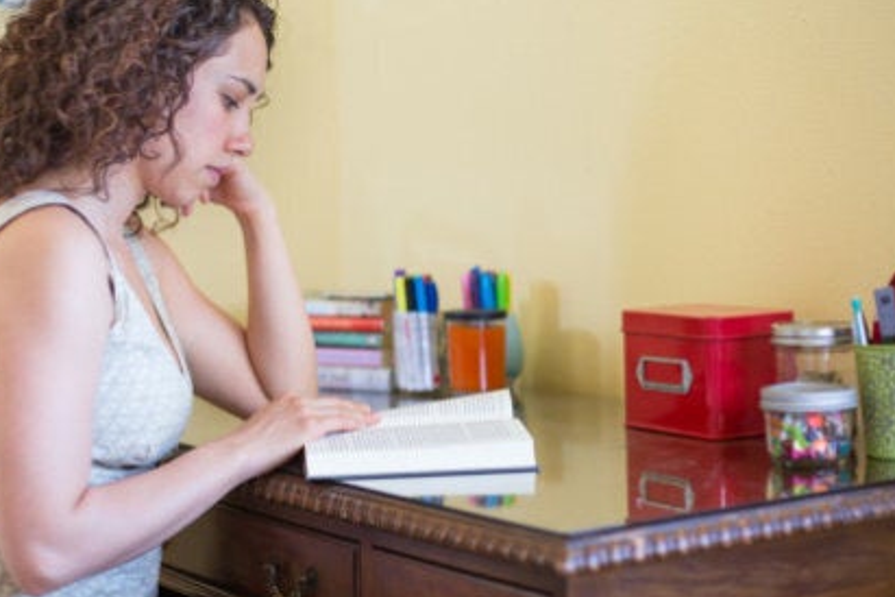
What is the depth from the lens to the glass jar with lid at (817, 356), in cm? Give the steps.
Opposite edges: (771, 342), (852, 342)
Real size parallel to the image plane ≈ 7.7 cm
Apparent size = 852 - 771 = 81 px
Focal length ≈ 1480 px
Distance from the camera = focal length · real size / apparent size = 1480 · 7.7 / 81 = 140.7 cm
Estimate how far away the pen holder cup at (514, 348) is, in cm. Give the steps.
Opposite edges: (512, 313), (513, 383)
Real size parallel to the image plane ≈ 9.0 cm
Apparent size = √((513 - 512)² + (383 - 313)²) = 70 px
Distance from the camera = focal length · real size / apparent size = 1480 · 9.0 / 70 = 190.3 cm
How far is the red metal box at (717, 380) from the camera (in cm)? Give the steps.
Opposite edges: (621, 317), (793, 317)
Real size parallel to the image plane ≈ 17.5 cm
Apparent size = 793 - 621 = 172 px
Distance from the camera = focal length · real size / apparent size = 1480 · 17.5 / 172 = 150.6 cm
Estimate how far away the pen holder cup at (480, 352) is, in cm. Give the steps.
Opposite edges: (476, 310), (476, 393)
Real size parallel to the image plane ≈ 10.2 cm
Apparent size = 393 - 310 = 83 px
Distance from the camera = focal length · real size / apparent size = 1480 · 10.2 / 83 = 181.9 cm
